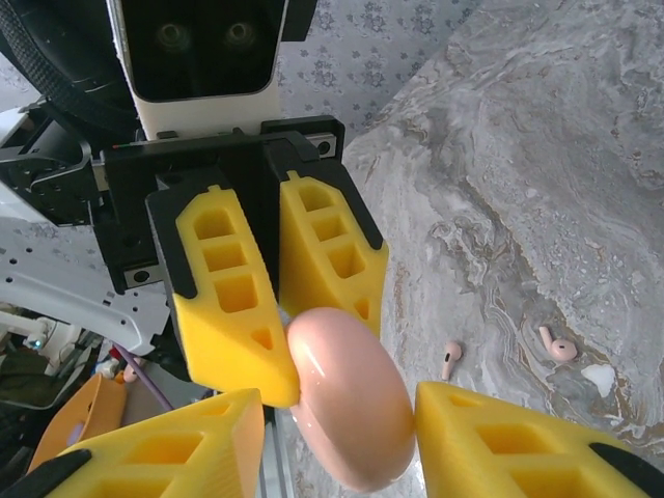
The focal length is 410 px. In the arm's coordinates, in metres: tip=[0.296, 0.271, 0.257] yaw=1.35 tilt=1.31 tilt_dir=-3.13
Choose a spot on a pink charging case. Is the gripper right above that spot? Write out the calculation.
Pink charging case: at (353, 399)
Spot straight below the gripper: (337, 402)
Error right in the image: about 0.005 m
Error up in the image: about -0.001 m
Image right, in the arm's axes = (cos(yaw), sin(yaw)) = (cos(1.35), sin(1.35)) = (0.219, 0.976)
Image up, in the arm's axes = (-sin(yaw), cos(yaw)) = (-0.976, 0.219)
Move = error right * image right + error up * image up = 0.005 * (0.219, 0.976) + (-0.001) * (-0.976, 0.219) = (0.002, 0.005) m
New position = tip + move = (0.296, 0.271) + (0.002, 0.005) = (0.298, 0.276) m
Length of the move = sqrt(0.002^2 + 0.005^2) = 0.005 m
Lined up (within 0.02 m)? 0.005 < 0.02, so yes
